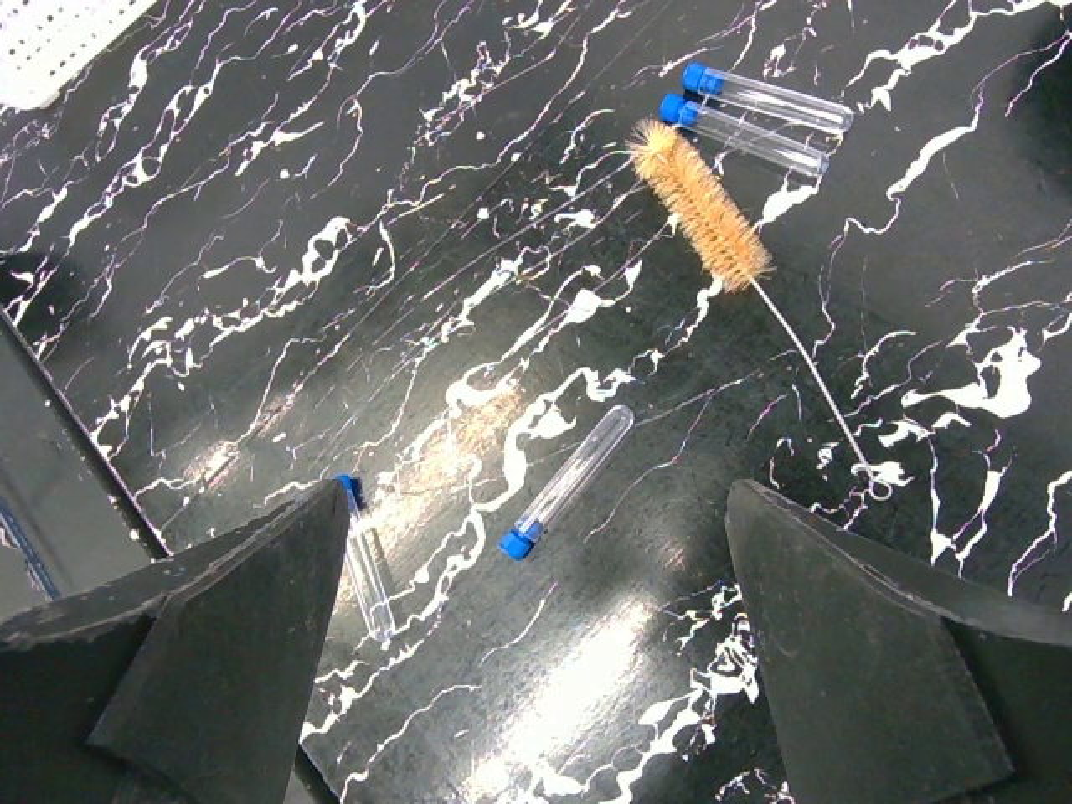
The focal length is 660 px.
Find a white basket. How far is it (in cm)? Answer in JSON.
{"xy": [51, 37], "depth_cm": 46.0}
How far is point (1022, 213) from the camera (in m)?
0.290
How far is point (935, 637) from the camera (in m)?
0.070
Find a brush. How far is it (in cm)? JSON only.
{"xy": [667, 163], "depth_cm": 31.6}
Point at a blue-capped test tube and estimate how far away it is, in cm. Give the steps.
Pixel: (590, 456)
Edges: (508, 555), (629, 410)
Span in pixels = √((629 - 508)² + (555 - 410)²) = 189 px
Real span ≈ 8.8 cm
Distance = focal length · real span / span in pixels = 660 · 8.8 / 189 = 30.7 cm
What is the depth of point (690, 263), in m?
0.323
